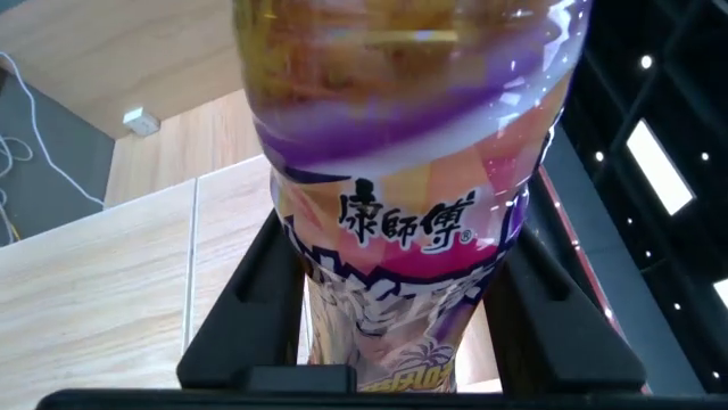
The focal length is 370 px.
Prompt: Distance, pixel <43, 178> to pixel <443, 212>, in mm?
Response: approx. 1399 mm

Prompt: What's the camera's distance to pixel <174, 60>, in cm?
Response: approx. 113.8 cm

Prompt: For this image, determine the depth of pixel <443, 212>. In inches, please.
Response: approx. 2.6 in

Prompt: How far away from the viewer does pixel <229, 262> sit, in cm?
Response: approx. 39.7 cm

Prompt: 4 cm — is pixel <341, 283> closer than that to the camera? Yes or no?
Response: no

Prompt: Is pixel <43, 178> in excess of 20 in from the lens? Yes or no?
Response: yes

